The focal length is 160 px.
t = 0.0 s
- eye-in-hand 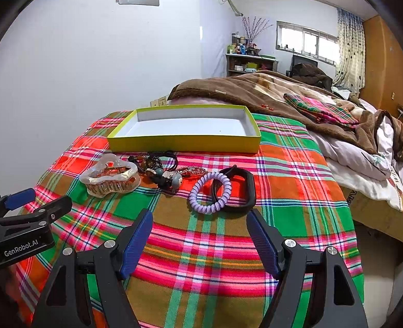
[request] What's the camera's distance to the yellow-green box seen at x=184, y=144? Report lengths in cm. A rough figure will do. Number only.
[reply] 26
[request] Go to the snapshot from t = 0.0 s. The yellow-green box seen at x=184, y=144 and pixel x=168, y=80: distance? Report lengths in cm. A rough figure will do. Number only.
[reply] 126
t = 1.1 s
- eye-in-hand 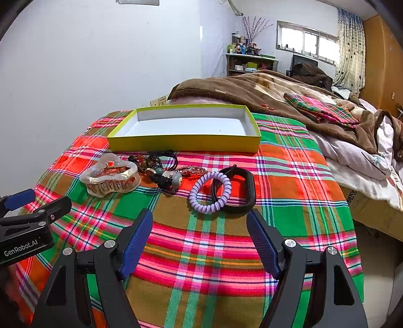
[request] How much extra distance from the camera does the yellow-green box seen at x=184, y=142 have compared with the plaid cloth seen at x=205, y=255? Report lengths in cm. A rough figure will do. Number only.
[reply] 12
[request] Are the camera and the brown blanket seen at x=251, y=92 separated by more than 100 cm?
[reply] No
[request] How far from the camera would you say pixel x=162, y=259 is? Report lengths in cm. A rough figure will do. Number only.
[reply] 13
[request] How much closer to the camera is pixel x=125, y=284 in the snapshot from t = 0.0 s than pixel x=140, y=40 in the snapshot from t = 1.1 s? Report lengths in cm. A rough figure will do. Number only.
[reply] 73
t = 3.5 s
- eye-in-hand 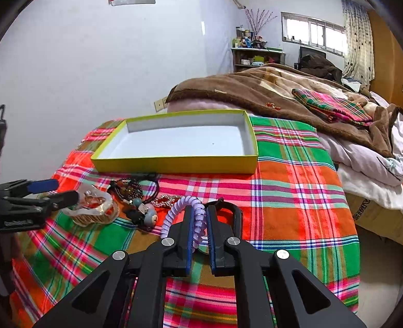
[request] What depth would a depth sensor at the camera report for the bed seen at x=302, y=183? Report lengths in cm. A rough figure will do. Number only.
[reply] 19
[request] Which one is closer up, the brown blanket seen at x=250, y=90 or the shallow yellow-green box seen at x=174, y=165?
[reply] shallow yellow-green box
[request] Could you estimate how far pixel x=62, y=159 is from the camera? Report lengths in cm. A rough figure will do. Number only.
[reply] 68
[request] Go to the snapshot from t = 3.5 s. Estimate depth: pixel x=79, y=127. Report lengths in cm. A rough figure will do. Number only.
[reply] 73
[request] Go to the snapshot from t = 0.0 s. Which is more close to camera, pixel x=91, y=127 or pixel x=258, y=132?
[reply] pixel x=258, y=132
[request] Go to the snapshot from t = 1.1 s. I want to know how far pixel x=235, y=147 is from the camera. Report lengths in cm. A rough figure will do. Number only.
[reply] 26
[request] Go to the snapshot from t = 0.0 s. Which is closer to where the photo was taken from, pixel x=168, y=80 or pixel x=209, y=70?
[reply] pixel x=168, y=80
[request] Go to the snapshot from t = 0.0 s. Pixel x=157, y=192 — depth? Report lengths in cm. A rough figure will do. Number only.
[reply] 20
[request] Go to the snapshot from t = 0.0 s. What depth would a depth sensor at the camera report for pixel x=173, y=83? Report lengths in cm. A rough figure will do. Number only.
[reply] 132
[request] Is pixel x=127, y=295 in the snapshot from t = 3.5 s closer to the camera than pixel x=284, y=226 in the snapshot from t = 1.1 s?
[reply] Yes
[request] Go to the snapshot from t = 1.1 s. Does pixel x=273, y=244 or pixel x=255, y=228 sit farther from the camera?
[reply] pixel x=255, y=228
